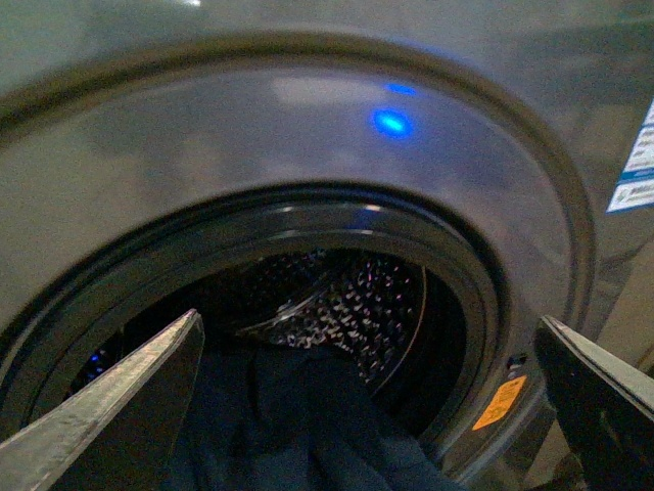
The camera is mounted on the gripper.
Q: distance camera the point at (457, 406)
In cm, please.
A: 35.8cm
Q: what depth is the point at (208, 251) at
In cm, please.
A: 18.0cm
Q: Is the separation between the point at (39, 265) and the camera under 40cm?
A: yes
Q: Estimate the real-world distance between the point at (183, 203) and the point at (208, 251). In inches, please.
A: 1.0in
